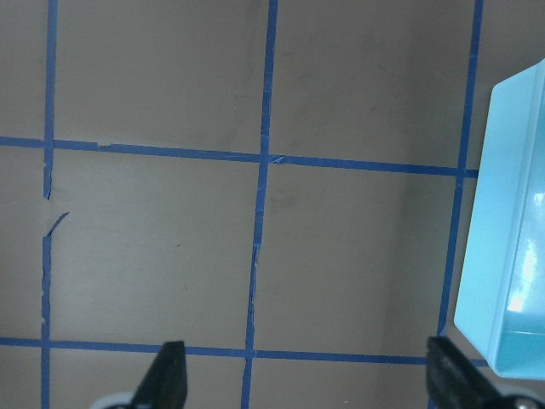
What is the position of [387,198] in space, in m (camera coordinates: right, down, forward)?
(0.136, -0.008, 0.475)

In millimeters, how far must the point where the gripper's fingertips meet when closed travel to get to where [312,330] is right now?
346

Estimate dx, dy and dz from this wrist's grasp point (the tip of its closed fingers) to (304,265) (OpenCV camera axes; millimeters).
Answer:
(25, 16, 320)

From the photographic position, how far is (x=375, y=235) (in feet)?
1.574

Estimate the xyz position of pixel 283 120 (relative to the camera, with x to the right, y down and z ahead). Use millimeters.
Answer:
(11, -97, 459)

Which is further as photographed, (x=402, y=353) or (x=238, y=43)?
(x=402, y=353)

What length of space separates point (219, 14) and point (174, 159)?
171 millimetres

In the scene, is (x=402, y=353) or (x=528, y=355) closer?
(x=528, y=355)

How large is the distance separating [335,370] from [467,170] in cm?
29.4

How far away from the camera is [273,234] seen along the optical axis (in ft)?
1.555

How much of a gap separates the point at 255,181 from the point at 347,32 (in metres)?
0.198

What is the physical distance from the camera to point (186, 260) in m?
0.473

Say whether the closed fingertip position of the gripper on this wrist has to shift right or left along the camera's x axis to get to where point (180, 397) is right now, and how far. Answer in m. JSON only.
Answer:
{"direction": "left", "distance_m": 0.044}

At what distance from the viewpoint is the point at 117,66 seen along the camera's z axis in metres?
0.445

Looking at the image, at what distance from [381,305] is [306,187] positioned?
0.175 meters

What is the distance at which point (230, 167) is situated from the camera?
462mm

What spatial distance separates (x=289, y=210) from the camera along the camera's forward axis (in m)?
0.472

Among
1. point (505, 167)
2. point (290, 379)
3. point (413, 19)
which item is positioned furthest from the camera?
point (290, 379)

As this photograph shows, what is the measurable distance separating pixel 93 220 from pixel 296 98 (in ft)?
0.906

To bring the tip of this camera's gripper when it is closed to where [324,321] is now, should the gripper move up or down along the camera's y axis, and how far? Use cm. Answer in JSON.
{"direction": "down", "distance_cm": 8.7}

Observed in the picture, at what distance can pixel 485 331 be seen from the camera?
0.417 meters

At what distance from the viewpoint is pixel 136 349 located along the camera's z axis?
0.483m

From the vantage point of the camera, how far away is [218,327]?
0.484m

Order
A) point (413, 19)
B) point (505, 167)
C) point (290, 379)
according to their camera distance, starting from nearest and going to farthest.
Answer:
point (505, 167) < point (413, 19) < point (290, 379)

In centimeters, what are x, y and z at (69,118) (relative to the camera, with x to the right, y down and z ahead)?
(-23.3, -9.7, 44.9)

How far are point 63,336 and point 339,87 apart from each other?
1.455 ft

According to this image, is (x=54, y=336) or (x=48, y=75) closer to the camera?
(x=48, y=75)
